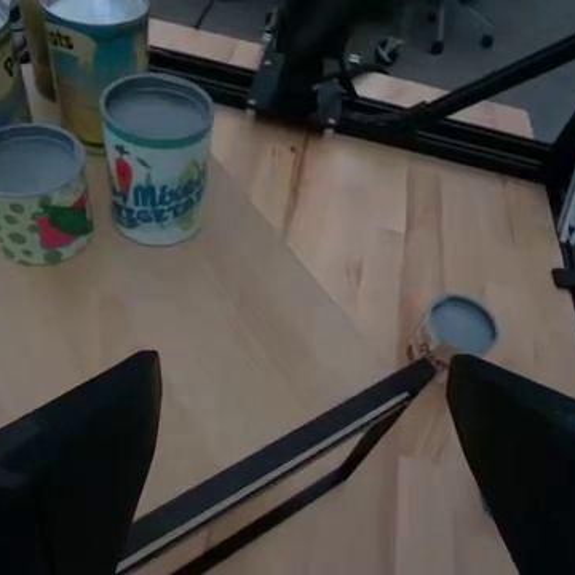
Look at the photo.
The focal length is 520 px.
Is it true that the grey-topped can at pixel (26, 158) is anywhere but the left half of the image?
No

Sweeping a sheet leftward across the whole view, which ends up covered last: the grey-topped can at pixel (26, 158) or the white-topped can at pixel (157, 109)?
The grey-topped can

